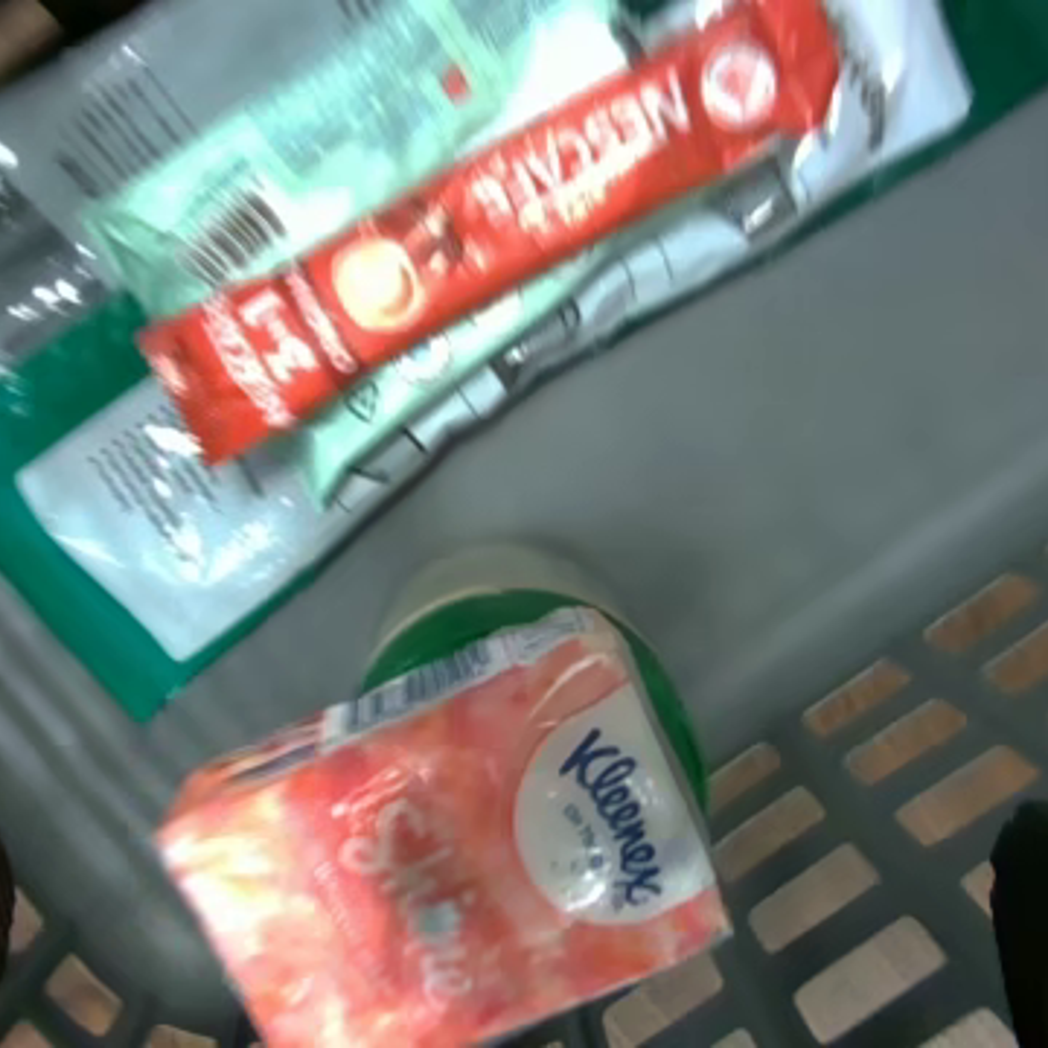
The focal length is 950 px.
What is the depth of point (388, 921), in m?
0.14
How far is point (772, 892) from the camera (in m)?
0.19
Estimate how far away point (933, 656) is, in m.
0.22
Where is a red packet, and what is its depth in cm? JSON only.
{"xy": [679, 120], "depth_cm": 18.8}
